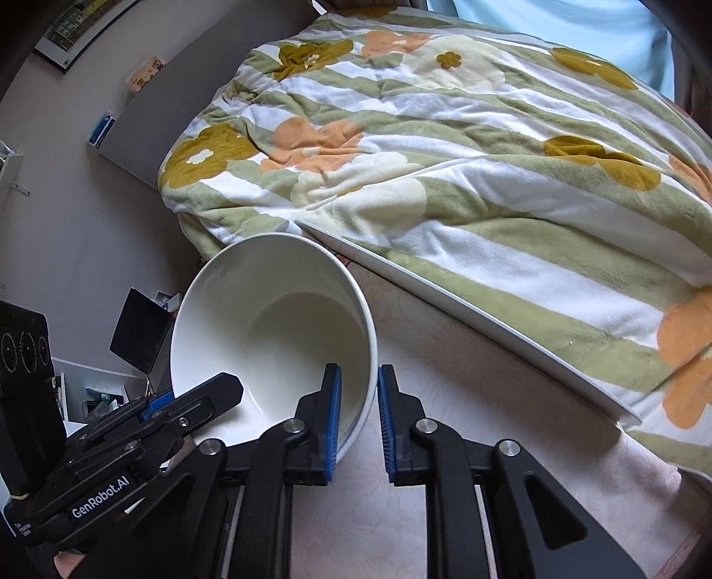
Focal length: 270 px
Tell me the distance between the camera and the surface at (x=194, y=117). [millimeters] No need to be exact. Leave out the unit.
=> 652
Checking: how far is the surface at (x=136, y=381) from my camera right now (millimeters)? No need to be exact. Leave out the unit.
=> 937
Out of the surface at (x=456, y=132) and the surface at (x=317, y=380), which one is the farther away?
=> surface at (x=456, y=132)
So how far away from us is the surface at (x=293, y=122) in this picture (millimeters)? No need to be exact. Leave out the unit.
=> 566
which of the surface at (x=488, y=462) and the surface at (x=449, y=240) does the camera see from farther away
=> surface at (x=449, y=240)
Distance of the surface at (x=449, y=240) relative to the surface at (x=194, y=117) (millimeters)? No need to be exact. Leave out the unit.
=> 931
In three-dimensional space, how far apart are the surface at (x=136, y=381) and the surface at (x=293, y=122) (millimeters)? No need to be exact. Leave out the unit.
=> 1265
